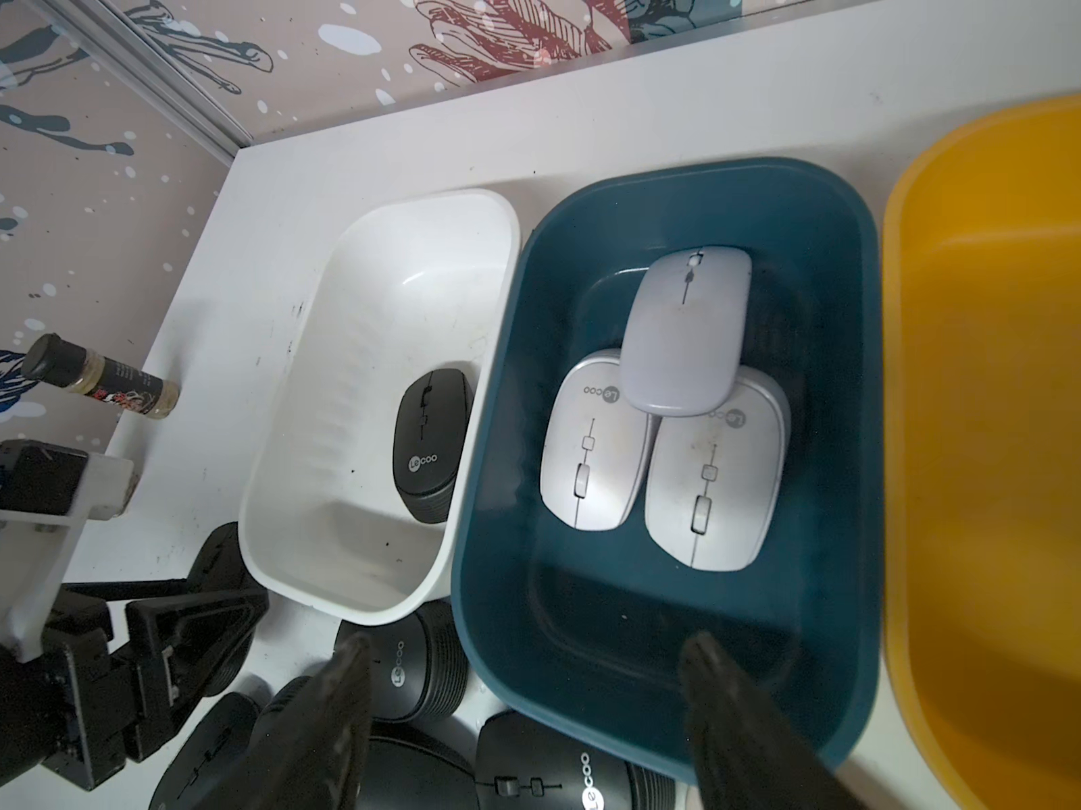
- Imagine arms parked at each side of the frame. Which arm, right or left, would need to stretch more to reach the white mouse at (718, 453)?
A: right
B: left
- B
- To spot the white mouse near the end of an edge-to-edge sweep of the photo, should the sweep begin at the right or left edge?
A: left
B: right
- A
